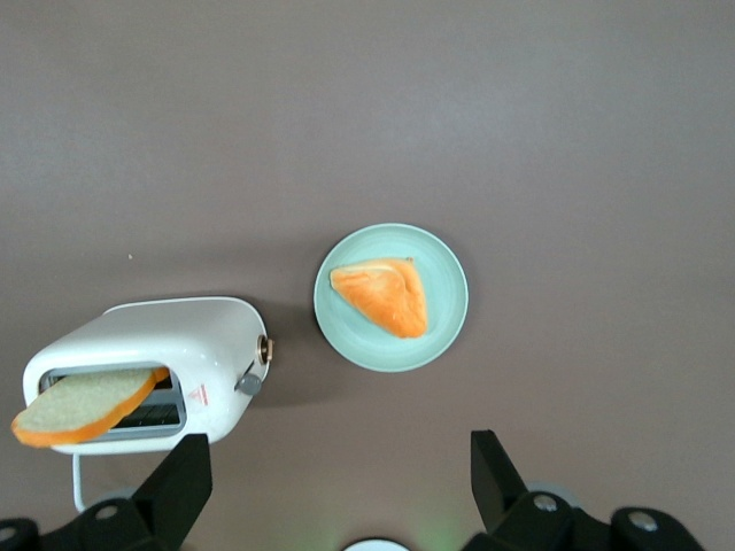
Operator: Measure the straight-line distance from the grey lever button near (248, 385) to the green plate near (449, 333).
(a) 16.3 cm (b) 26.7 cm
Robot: (b) 26.7 cm
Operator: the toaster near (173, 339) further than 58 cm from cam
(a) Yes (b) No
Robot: (b) No
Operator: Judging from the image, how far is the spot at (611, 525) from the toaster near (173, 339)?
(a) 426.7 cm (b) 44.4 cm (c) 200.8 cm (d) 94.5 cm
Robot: (b) 44.4 cm
